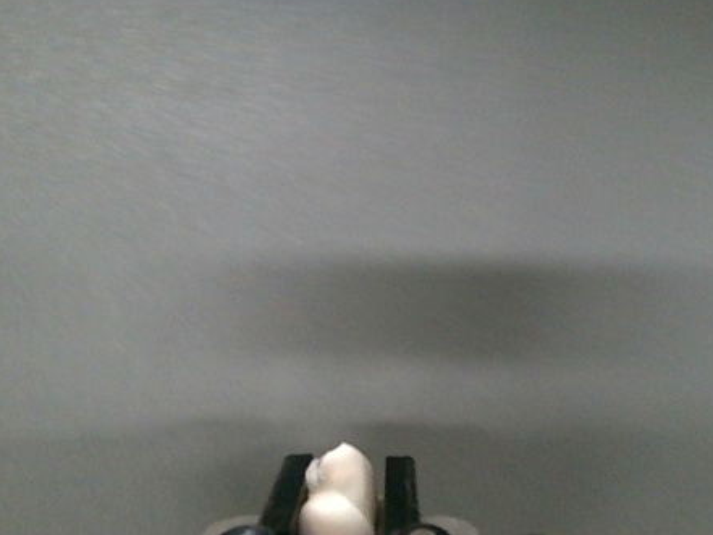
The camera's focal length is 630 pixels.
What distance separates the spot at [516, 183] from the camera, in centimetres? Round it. 19 centimetres
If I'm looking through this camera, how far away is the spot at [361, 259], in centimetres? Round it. 19 centimetres
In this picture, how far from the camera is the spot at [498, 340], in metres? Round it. 0.19 metres
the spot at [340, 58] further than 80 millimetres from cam yes
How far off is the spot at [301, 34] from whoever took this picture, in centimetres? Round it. 18 centimetres
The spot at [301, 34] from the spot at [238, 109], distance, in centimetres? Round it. 3 centimetres
